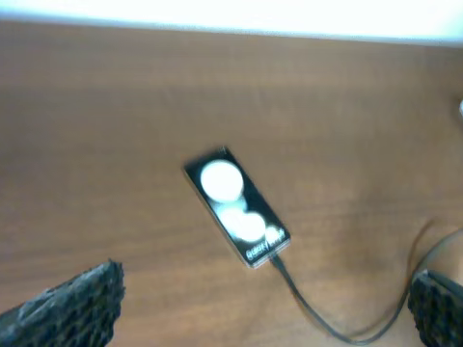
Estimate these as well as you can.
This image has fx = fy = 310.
The phone, relative to the gripper: left side or right side?
1: right
2: left
Answer: 2
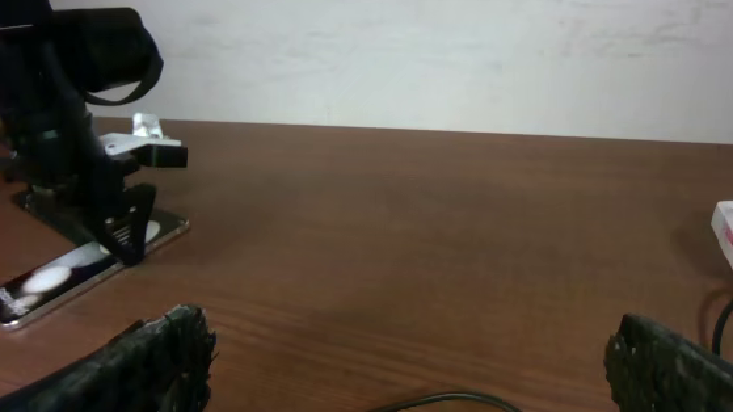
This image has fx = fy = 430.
The phone, relative to the gripper: left side or right side?
1: right
2: left
Answer: 2
